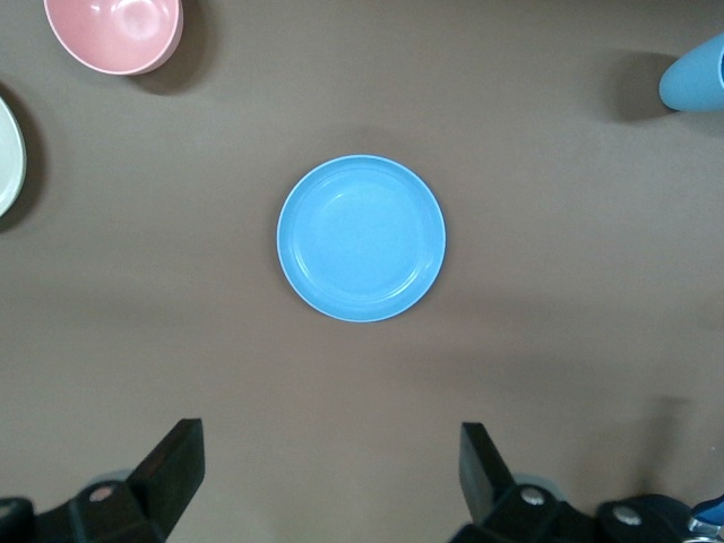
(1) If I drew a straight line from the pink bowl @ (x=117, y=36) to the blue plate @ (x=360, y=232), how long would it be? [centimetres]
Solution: roughly 34.7 centimetres
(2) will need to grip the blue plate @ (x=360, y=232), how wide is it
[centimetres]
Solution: roughly 20.0 centimetres
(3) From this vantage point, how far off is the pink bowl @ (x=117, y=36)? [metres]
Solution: roughly 0.480 metres
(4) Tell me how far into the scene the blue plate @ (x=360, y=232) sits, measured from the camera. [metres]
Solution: roughly 0.532 metres
